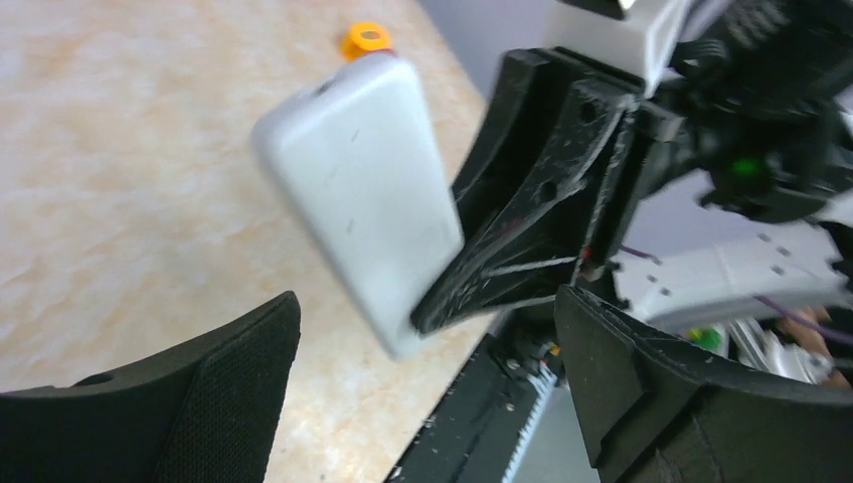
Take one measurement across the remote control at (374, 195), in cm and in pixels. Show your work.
Actual size ~ 5.2 cm
Opposite edges: (313, 237), (439, 152)
Apparent size = sqrt((439 - 313)**2 + (237 - 152)**2) = 152 px
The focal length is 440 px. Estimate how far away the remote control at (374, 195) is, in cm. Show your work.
Distance = focal length * actual size / apparent size = 440 * 5.2 / 152 = 15.1 cm
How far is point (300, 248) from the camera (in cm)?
42.4
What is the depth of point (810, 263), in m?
0.411
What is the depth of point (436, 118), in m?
0.644
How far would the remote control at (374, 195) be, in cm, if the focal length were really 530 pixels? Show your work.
Distance = focal length * actual size / apparent size = 530 * 5.2 / 152 = 18.1 cm
